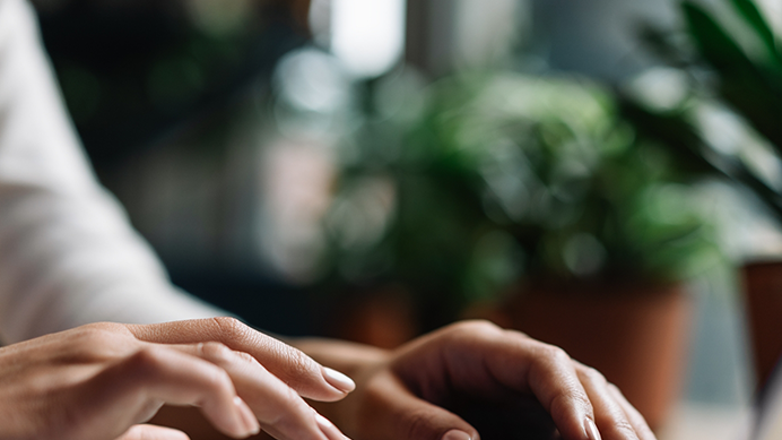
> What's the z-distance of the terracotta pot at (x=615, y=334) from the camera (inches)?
32.6 inches
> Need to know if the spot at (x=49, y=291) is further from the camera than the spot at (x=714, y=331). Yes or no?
No
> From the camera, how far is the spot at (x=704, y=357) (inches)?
46.1 inches
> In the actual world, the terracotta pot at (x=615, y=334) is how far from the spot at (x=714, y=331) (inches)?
14.6 inches
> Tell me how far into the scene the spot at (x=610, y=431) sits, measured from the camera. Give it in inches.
17.4 inches
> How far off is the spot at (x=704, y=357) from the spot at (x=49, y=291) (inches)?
28.4 inches
